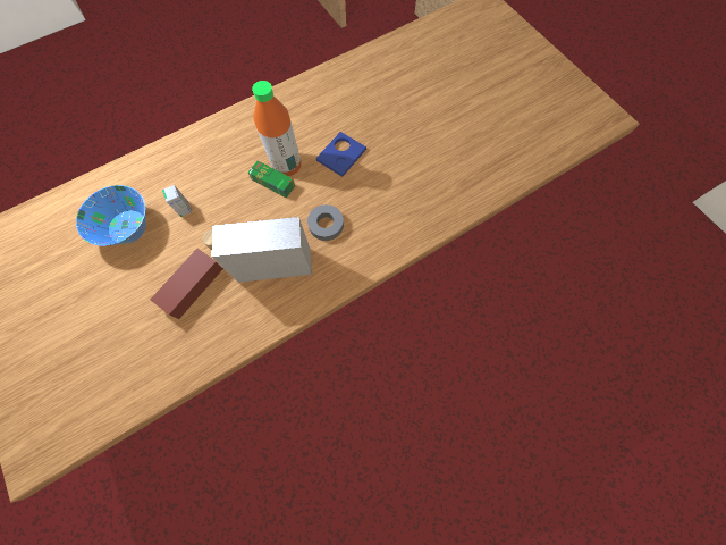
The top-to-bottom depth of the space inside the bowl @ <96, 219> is 1.9 in.
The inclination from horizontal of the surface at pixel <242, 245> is 0°.
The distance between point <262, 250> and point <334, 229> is 6.5 in.
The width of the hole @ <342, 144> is 1.3 in.
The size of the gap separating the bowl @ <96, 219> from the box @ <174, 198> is 1.4 in.
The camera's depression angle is 70°.
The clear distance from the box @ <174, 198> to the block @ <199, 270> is 3.9 in.
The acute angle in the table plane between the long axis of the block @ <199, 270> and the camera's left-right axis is 55°.
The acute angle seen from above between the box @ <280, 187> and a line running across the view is 30°.
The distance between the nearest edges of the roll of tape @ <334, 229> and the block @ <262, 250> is 0.9 in.
